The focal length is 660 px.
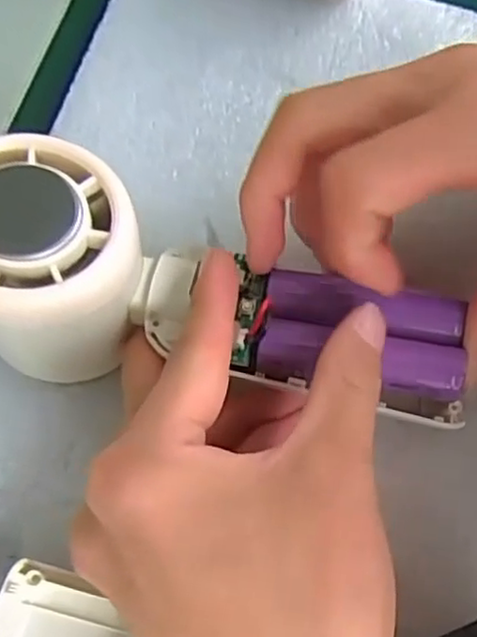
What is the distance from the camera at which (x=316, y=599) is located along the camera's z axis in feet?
0.455

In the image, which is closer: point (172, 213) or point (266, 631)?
point (266, 631)

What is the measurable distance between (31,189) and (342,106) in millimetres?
90

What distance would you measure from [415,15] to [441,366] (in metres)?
0.158

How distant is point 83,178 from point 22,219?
0.021m

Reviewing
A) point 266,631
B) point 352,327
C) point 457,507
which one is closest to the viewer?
point 266,631

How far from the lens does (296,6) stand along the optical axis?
0.971 ft

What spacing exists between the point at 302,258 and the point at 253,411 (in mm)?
54

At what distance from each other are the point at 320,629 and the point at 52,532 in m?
0.112

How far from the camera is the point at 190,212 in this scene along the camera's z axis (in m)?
0.263

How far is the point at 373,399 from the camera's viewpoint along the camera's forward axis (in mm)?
172

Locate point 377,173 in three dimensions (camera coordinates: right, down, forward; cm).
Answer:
(3.6, -3.5, 17.3)

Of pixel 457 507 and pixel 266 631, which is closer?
pixel 266 631

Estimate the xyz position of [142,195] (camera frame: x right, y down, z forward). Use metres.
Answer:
(-0.033, -0.042, 0.266)

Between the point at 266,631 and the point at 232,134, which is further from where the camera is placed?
the point at 232,134

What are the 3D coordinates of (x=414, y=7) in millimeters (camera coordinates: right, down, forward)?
(73, -122, 290)

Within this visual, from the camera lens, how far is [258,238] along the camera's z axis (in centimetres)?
21.1

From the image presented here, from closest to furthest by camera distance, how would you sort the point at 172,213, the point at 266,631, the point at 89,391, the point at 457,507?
1. the point at 266,631
2. the point at 457,507
3. the point at 89,391
4. the point at 172,213

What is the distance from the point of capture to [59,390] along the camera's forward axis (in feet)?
0.764

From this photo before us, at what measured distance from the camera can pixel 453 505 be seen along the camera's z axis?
209mm

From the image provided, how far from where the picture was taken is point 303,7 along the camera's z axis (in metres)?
0.295

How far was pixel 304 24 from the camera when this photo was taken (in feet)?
0.958

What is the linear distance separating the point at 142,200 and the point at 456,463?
149mm
